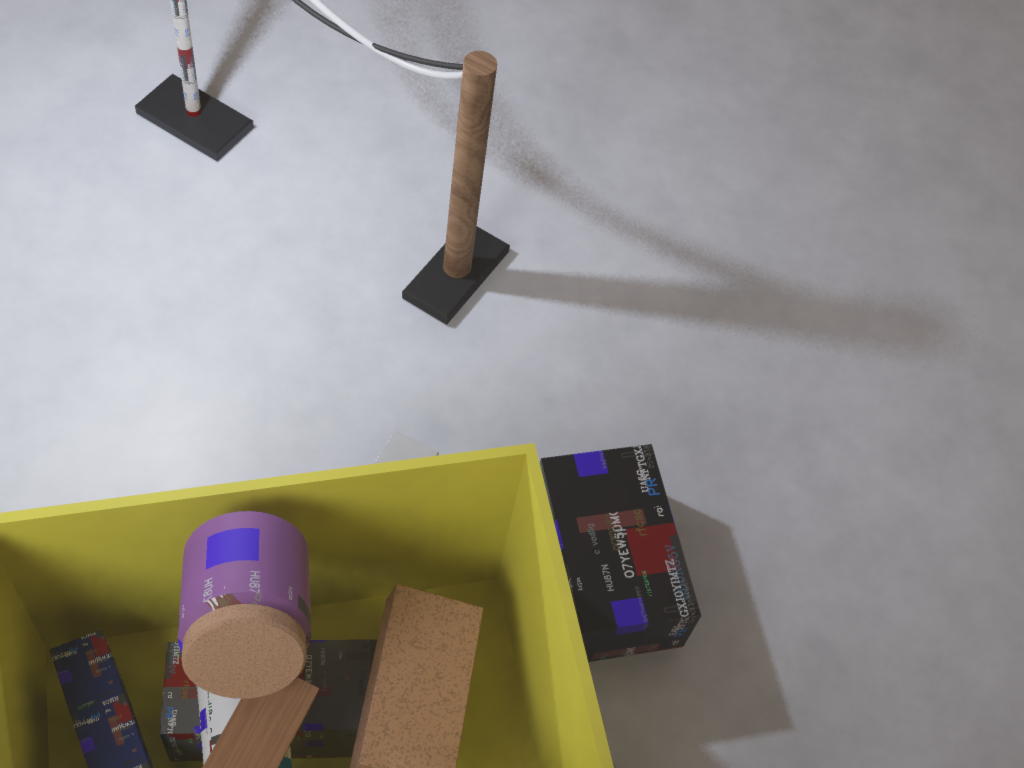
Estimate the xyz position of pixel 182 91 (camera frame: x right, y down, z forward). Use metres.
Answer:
(-0.335, -0.297, 1.360)

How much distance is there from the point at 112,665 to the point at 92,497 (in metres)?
0.209

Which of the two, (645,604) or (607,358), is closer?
(645,604)

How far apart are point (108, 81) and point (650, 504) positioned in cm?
72.3

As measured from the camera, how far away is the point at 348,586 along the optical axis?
3.530 ft

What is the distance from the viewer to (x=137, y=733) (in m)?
0.938

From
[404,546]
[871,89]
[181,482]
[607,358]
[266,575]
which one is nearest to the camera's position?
[266,575]

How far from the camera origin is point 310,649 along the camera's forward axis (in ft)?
3.291

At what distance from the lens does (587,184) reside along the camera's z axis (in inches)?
53.93

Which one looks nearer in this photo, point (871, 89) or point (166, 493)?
point (166, 493)

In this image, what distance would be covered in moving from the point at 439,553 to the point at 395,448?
4.39 inches

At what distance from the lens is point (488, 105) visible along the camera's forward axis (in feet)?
3.547

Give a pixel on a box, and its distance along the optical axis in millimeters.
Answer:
[620, 551], 1076 millimeters

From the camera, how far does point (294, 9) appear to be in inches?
57.44

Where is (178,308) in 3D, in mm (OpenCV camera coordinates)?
(-308, -70, 1239)

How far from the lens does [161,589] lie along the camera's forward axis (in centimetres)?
100.9

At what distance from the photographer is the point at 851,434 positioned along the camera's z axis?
1.242m

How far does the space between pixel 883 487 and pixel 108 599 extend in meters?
0.677
